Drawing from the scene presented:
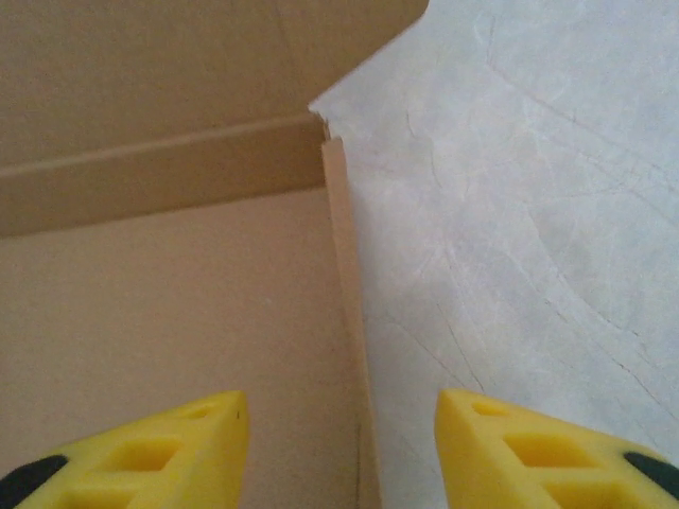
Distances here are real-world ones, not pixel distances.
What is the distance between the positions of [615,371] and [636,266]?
0.119 ft

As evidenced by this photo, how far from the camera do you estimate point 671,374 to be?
13.5 cm

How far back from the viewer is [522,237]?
149 millimetres

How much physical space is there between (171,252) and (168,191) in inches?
1.08

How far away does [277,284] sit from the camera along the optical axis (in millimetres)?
163

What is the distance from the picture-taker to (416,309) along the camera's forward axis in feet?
0.501

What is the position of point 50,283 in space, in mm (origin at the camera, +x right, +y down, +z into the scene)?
(-126, 12, 182)

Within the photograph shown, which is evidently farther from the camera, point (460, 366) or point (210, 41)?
point (460, 366)

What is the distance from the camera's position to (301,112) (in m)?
0.126

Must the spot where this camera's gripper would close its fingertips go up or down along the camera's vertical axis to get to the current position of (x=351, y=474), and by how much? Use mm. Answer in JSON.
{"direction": "down", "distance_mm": 43}

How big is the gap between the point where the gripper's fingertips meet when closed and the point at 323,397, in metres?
0.064

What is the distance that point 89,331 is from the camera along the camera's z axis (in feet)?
0.576

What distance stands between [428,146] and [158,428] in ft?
0.431

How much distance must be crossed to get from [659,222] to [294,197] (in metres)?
0.131

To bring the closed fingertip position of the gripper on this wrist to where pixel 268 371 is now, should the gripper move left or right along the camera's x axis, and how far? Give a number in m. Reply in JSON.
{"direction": "left", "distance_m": 0.027}

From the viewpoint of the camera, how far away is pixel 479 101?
15.9 centimetres

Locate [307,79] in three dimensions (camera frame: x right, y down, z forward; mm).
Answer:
(-7, -48, 113)

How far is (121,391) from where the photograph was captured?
0.169 meters

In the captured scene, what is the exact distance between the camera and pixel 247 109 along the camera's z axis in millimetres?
122

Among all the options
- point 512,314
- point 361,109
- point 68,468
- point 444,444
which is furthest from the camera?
point 361,109

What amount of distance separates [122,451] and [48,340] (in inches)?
5.50

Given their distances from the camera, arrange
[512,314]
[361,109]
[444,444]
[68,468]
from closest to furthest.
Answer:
[68,468], [444,444], [512,314], [361,109]

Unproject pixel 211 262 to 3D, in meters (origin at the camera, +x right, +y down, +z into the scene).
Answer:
(-0.050, 0.003, 0.170)

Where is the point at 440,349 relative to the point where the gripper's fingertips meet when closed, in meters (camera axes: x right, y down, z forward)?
(0.037, -0.002, 0.057)

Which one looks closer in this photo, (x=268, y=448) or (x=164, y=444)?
(x=164, y=444)

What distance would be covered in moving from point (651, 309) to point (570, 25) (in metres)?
0.108
